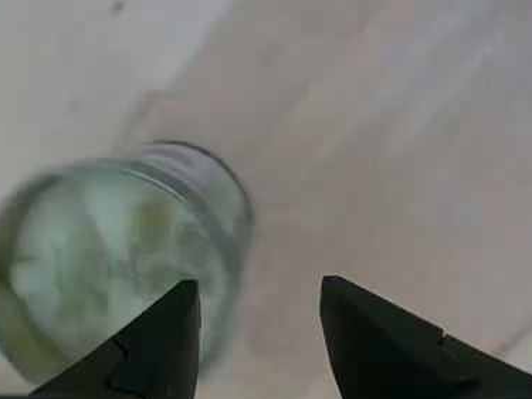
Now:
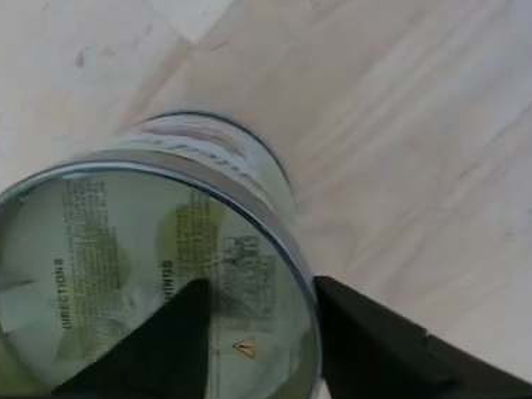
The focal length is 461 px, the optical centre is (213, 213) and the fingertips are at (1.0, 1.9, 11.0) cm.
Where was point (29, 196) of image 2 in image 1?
[40, 192]
